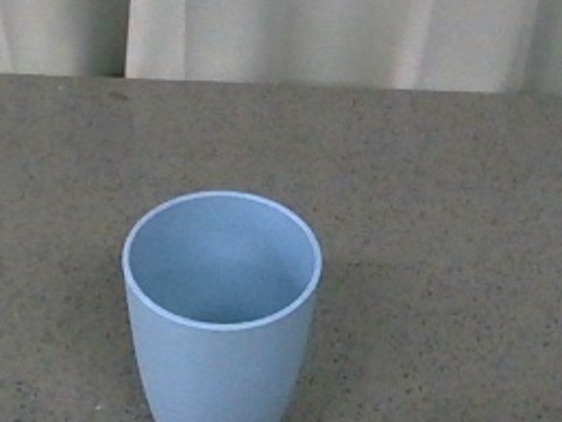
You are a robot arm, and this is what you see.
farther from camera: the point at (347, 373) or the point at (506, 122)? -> the point at (506, 122)
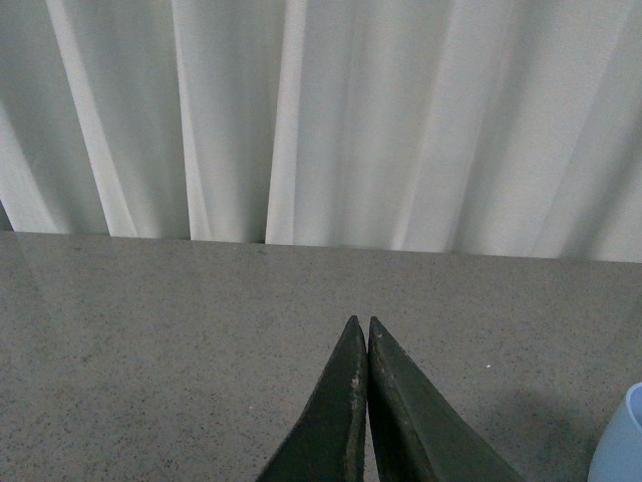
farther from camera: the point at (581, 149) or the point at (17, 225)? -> the point at (17, 225)
